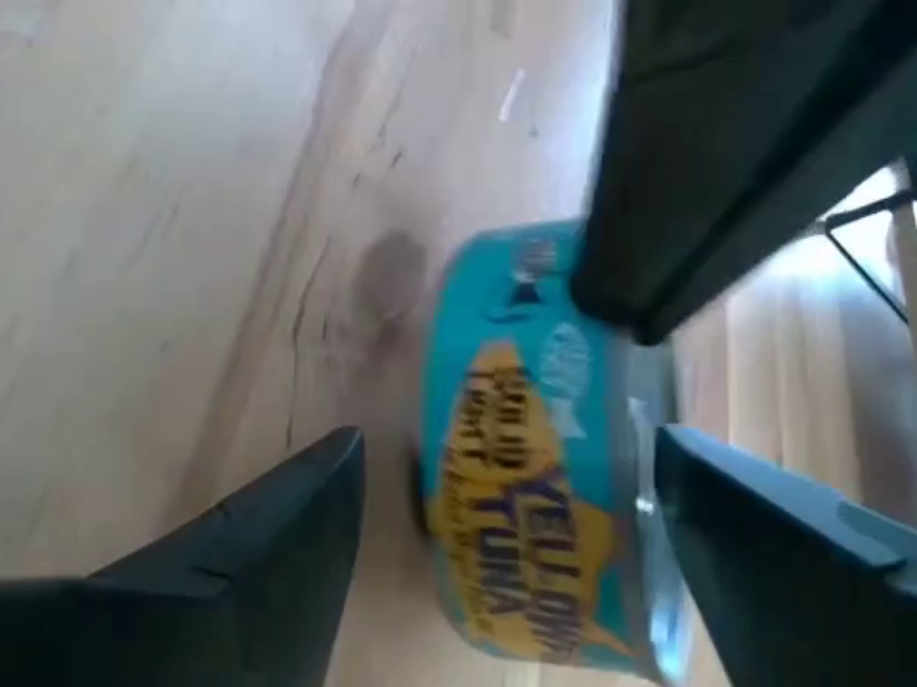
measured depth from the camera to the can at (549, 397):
9.7 centimetres.
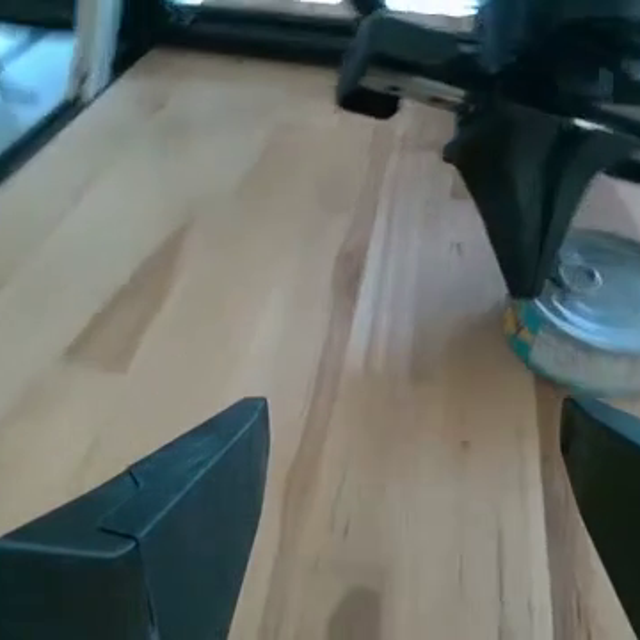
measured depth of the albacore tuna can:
25.0 centimetres.
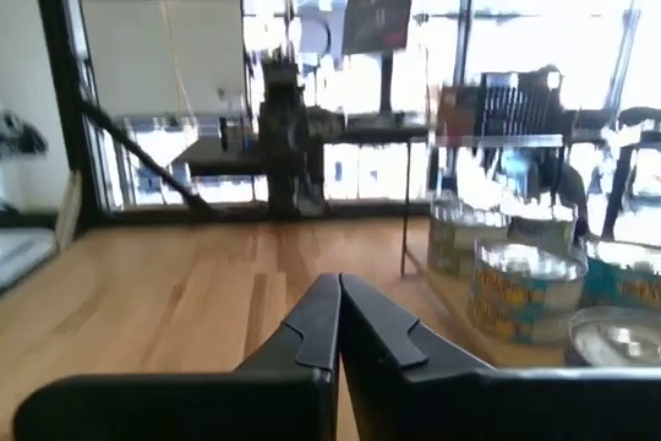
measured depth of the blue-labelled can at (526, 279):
30.2 centimetres.
